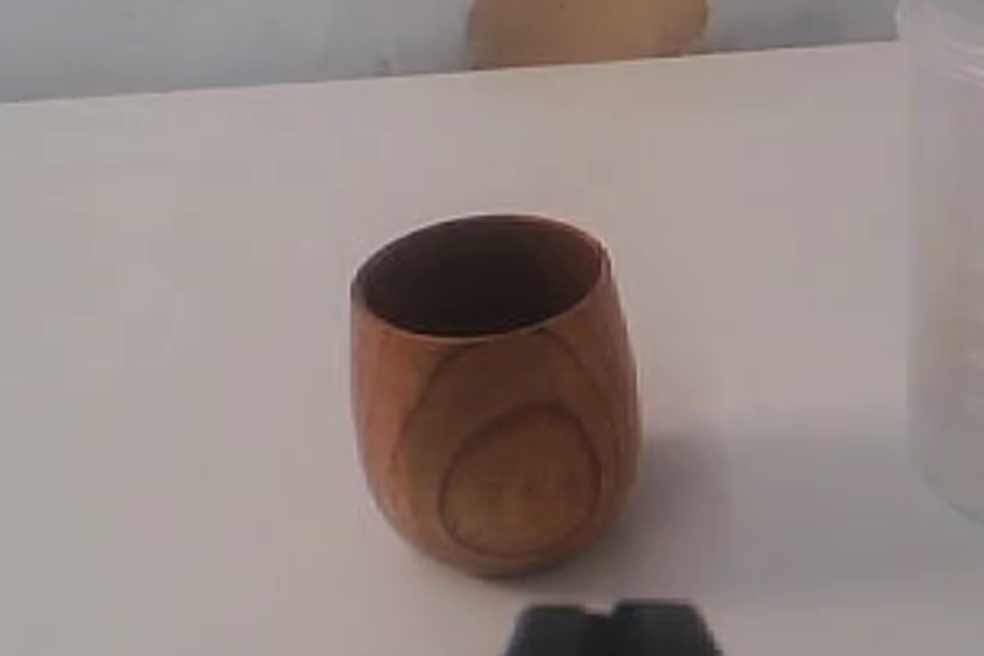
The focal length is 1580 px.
1. Please work out how wide the wooden cup is.
(1) 1 in
(2) 3 in
(3) 6 in
2
